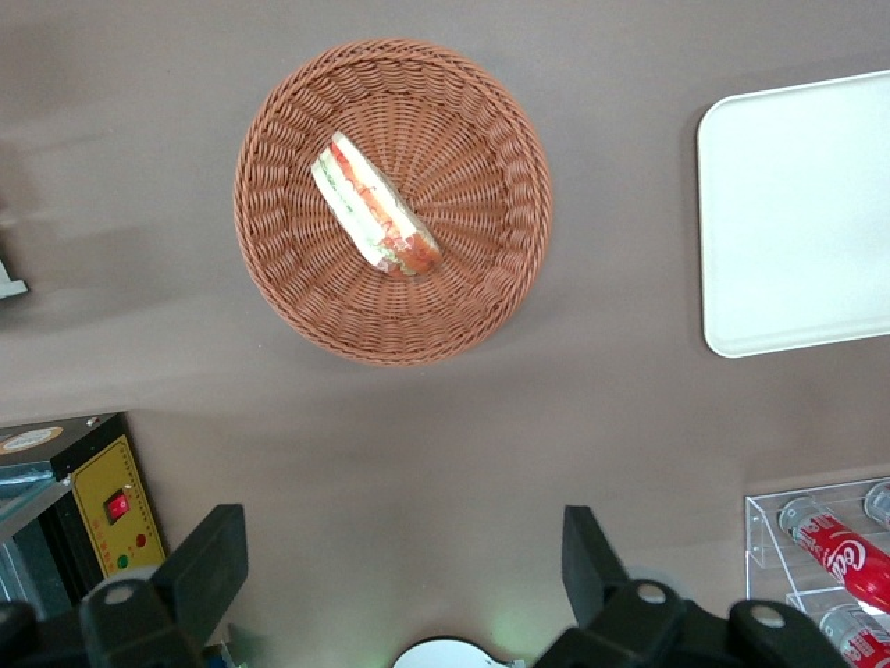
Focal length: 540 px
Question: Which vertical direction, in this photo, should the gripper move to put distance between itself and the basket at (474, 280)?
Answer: down

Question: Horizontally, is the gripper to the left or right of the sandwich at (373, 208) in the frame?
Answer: right

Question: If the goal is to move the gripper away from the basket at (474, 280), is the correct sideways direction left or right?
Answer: left

